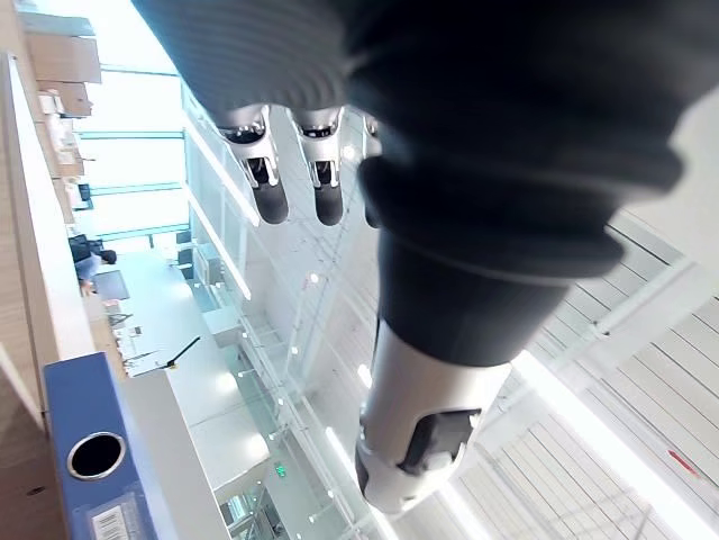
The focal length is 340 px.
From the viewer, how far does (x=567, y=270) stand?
0.056 m

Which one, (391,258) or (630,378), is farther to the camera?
(630,378)

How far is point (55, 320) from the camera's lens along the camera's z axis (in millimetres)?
320

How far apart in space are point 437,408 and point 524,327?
29mm

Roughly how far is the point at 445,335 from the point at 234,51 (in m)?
0.064

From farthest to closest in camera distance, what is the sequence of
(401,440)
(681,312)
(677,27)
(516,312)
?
(681,312), (401,440), (516,312), (677,27)

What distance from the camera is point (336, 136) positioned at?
119mm

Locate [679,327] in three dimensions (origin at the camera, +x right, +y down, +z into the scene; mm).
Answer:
(1635, 254, 1782)

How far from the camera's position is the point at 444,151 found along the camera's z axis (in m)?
0.050

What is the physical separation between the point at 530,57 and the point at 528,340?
52 mm

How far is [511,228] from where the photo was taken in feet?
0.175

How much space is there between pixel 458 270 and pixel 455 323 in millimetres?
13

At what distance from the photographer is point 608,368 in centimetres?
206.1

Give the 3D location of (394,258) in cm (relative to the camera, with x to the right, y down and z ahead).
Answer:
(0.5, -0.4, 6.7)

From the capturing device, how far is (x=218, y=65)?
0.060 m

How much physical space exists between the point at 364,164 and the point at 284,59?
0.83 inches

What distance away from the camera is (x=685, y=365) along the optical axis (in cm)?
180.4

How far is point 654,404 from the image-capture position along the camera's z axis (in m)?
1.952

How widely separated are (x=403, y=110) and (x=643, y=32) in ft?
0.095

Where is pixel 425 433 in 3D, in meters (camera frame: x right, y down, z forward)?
(0.020, 0.053, 0.118)

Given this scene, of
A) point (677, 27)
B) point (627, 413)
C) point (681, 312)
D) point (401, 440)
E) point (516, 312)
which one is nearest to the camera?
point (677, 27)

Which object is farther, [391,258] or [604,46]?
[391,258]

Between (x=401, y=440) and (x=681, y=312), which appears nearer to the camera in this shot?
(x=401, y=440)
